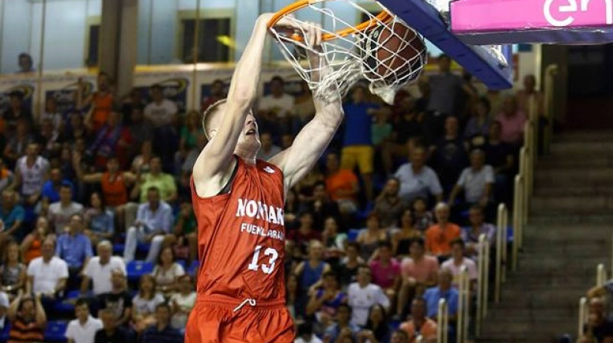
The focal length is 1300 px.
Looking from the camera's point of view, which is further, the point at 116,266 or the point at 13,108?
the point at 13,108

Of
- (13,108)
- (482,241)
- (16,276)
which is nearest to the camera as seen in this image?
(482,241)

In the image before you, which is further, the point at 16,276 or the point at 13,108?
the point at 13,108

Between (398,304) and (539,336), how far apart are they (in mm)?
1410

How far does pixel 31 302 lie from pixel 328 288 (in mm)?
3363

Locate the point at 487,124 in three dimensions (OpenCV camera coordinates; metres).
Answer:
(2.13, -0.55, 15.27)

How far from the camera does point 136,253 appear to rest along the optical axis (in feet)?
51.0

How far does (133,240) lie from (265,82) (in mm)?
4578

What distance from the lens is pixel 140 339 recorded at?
42.7 ft

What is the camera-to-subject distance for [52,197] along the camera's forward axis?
16578mm

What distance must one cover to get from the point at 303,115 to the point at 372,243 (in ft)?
12.0

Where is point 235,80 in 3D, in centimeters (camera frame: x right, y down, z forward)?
(-31, -40, 568)

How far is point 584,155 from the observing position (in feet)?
53.1

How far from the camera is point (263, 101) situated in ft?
58.6

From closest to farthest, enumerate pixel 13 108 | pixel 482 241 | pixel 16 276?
pixel 482 241 → pixel 16 276 → pixel 13 108

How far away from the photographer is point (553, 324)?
42.5 feet

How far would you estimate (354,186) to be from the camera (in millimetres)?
15203

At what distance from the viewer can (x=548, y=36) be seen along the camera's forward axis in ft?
18.2

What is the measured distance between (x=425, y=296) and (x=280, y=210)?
23.1 feet

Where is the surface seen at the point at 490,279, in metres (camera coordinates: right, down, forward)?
(1.95, 1.14, 13.75)

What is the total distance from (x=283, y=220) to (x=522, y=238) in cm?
898

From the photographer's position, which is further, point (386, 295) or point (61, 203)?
point (61, 203)

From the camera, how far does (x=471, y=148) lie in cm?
1478
